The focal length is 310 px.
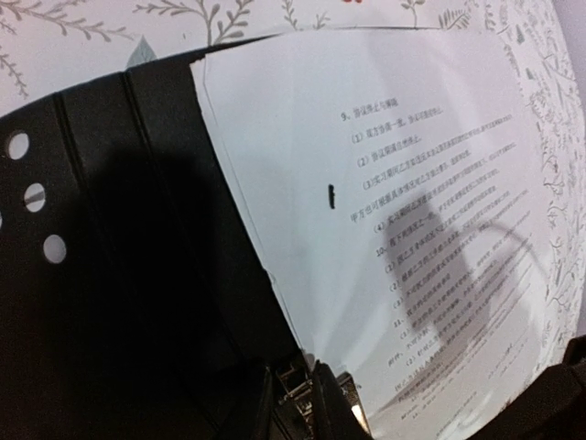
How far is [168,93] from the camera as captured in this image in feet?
0.258

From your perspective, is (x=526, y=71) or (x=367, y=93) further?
(x=526, y=71)

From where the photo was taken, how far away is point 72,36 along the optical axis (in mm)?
65

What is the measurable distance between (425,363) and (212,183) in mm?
130

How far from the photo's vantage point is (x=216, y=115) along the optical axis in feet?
0.280

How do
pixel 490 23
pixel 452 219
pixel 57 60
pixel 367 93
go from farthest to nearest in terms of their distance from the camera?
1. pixel 490 23
2. pixel 452 219
3. pixel 367 93
4. pixel 57 60

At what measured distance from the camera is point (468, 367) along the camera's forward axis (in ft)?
0.516

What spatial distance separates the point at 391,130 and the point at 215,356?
10.3 centimetres

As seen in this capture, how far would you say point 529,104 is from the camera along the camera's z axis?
0.196 metres

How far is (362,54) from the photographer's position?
0.360 ft

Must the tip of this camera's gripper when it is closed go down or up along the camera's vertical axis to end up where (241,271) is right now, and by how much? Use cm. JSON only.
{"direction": "up", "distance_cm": 3.6}

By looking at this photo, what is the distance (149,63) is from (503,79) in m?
0.221

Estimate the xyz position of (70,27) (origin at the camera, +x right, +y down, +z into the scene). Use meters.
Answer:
(-0.065, -0.055, 0.064)

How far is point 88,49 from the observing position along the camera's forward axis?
68mm

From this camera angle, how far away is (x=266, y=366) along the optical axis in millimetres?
92

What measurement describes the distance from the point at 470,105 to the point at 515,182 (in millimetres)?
76

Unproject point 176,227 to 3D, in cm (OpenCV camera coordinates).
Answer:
(-3.1, 0.3, 8.1)

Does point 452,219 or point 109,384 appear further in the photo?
point 452,219

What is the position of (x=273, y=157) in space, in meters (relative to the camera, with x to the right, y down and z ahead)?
(-0.005, -0.018, 0.094)

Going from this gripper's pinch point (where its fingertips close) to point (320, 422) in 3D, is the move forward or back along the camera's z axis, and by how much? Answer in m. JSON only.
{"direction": "back", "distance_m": 0.030}

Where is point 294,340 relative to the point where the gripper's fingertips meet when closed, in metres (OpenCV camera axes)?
(0.001, -0.011, 0.006)

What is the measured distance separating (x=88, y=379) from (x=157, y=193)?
0.059 m

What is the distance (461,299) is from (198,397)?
13.4cm

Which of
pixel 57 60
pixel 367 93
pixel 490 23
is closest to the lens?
pixel 57 60

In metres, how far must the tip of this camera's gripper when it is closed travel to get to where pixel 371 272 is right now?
0.048

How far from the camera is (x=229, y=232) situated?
0.290 feet

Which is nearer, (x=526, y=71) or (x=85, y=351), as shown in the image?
(x=85, y=351)
